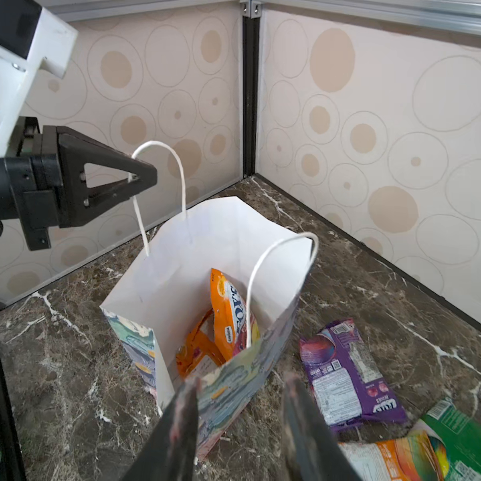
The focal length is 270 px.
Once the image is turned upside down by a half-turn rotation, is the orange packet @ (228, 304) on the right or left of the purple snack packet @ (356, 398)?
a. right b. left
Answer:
a
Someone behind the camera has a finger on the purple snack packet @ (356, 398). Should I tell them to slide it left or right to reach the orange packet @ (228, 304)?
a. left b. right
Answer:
a
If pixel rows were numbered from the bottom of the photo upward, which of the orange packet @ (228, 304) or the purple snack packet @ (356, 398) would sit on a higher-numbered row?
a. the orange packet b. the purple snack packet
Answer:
a
